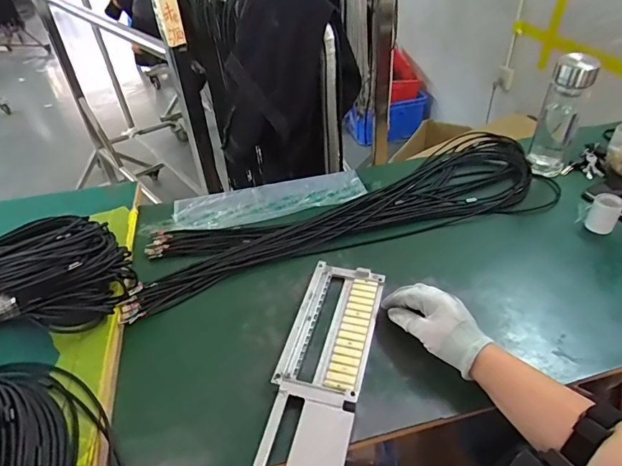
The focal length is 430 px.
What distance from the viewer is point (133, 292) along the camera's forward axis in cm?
59.8

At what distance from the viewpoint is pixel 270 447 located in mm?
445

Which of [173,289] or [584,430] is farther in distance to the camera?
[173,289]

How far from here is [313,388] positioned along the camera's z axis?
487 millimetres

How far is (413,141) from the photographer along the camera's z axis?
191.5 cm

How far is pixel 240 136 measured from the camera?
967 millimetres

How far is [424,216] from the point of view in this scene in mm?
729

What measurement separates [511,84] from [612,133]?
107.6cm

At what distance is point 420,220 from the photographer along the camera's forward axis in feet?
2.39

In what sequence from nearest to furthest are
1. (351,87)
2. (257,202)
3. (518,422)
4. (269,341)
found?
(518,422)
(269,341)
(257,202)
(351,87)

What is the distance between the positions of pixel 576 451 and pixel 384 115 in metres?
1.10

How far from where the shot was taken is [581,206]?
2.303ft

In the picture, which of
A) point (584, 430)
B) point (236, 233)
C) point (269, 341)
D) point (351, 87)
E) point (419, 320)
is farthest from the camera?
point (351, 87)

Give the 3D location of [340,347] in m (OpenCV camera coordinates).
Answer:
(0.036, 0.140, 0.530)

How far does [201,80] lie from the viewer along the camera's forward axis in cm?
134.4

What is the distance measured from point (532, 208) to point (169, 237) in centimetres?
60.6

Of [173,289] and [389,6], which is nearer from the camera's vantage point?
[173,289]

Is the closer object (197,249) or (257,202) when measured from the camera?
(197,249)

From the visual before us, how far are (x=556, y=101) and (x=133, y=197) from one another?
763 millimetres

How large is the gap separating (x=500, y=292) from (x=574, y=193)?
0.29 meters

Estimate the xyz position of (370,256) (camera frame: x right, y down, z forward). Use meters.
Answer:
(0.096, 0.038, 0.689)

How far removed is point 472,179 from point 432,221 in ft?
0.41

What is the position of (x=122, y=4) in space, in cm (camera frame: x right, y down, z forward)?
(-60.9, -73.8, 139.5)
